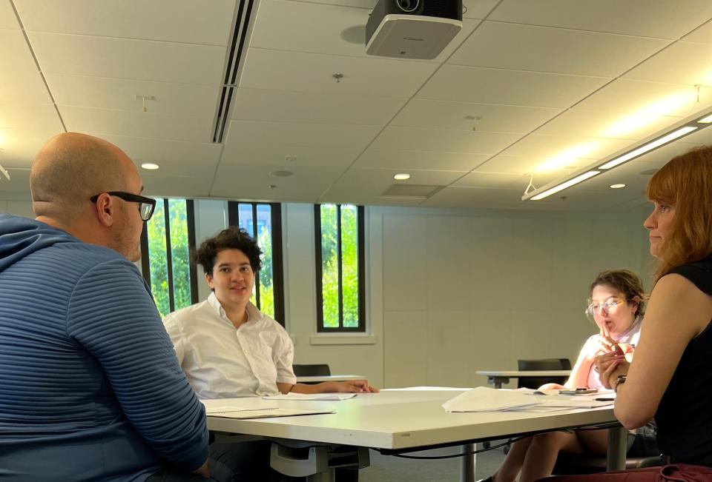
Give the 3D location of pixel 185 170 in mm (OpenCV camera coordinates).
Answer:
(-1870, -774, 6547)

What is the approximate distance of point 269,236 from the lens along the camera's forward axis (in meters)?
9.23

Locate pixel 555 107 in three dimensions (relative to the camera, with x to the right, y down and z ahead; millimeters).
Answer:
(1572, -1054, 4703)

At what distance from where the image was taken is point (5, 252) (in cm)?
132

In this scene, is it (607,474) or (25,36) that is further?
(25,36)

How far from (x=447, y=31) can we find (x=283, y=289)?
669 centimetres

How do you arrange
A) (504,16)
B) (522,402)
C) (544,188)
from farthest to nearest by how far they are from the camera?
(544,188)
(504,16)
(522,402)

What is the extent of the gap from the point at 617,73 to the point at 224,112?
2.89m

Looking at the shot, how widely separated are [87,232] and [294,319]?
305 inches

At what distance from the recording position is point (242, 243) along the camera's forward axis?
313 cm

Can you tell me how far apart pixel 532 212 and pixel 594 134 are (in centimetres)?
459

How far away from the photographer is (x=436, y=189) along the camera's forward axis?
25.4 ft

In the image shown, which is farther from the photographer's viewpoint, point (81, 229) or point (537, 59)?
point (537, 59)

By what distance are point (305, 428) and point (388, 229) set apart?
817 centimetres

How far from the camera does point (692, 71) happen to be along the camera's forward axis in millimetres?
4023

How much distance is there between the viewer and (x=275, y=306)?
919 cm

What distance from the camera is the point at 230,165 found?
6.33 meters

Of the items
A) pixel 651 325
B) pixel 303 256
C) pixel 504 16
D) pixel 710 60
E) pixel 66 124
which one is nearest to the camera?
pixel 651 325

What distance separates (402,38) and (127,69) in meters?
1.91

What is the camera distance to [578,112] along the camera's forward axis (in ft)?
15.8

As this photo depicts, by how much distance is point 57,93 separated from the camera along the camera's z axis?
4.27 m

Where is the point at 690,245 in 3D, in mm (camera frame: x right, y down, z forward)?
(831, 11, 1481)

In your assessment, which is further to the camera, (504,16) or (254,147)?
(254,147)
